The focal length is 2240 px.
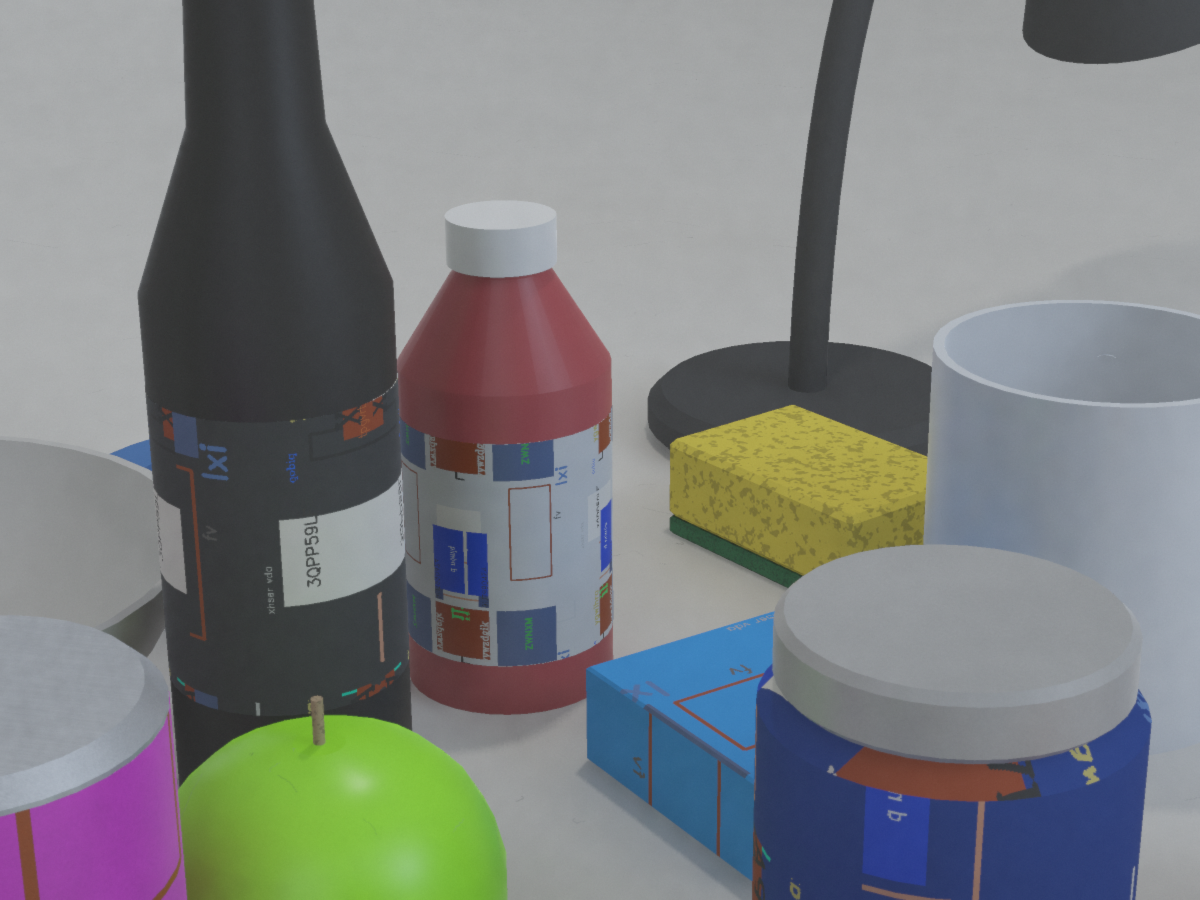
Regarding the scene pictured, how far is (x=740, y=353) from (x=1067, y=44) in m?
0.171

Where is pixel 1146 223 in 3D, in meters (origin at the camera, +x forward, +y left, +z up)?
(1.090, -0.266, 0.110)

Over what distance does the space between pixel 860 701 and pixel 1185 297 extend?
603mm

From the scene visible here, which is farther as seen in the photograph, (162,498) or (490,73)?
(490,73)

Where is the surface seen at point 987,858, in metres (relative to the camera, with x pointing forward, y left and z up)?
(0.422, -0.073, -0.077)

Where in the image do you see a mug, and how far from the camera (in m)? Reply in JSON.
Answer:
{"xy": [1082, 465], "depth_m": 0.568}

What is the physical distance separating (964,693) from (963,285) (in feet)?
1.969

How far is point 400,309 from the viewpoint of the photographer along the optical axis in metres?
0.969

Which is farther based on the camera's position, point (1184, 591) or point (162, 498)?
point (1184, 591)

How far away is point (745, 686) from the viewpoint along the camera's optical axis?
1.885 feet

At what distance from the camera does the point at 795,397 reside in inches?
31.81

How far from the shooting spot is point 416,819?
448 mm

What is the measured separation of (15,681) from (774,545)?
0.336 m

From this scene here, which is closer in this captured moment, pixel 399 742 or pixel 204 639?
pixel 399 742

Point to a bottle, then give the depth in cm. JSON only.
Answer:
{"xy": [506, 473], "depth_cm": 59.5}

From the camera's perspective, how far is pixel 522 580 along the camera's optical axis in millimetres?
606

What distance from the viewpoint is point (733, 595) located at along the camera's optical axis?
693mm

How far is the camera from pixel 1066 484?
0.571m

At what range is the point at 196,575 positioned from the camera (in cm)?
52.9
